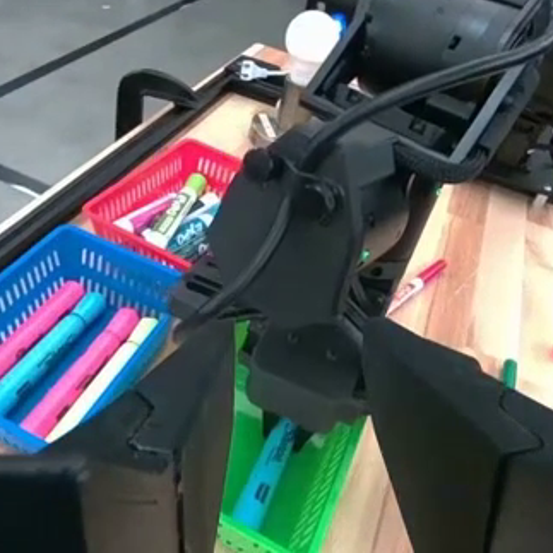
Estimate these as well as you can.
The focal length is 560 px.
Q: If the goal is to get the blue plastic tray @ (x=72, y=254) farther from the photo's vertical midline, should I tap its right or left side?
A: right
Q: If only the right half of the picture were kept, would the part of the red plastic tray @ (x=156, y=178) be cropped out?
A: yes
